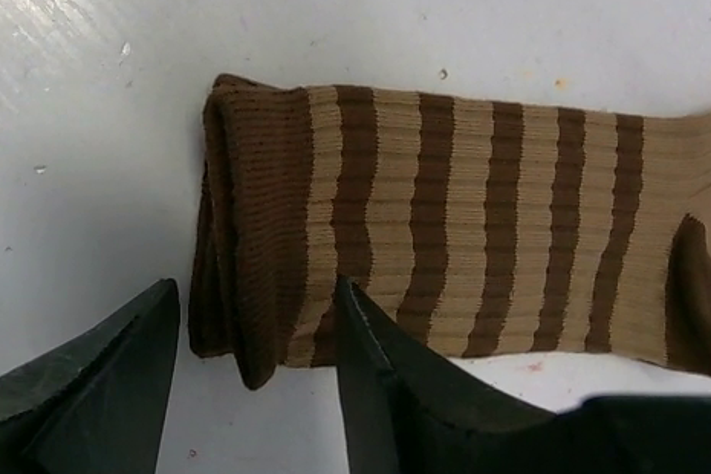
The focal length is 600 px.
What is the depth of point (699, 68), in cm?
20.5
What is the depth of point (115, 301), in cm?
14.8
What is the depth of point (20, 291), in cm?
14.0
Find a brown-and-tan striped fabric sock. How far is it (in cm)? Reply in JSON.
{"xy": [505, 225], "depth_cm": 18.0}
